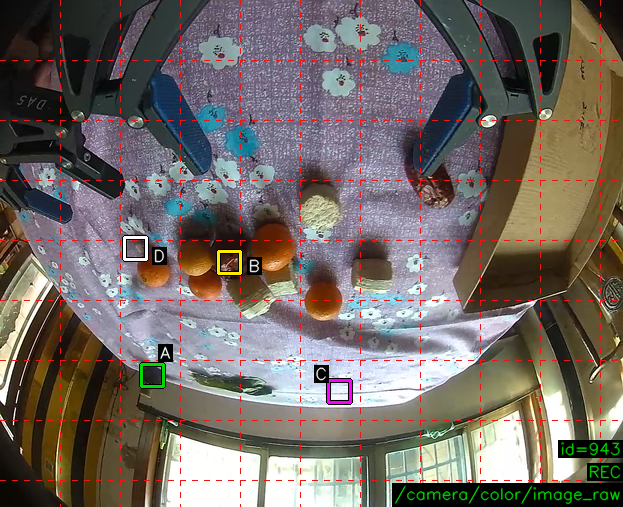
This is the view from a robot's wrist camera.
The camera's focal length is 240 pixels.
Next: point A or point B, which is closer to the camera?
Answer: Point A and point B differ in depth, and the closer of them is point B.
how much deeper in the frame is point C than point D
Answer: The distance from the camera to point C minus the distance to point D comes out to 26.8 cm.
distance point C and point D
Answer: The Euclidean distance from point C to point D measures 50.1 cm.
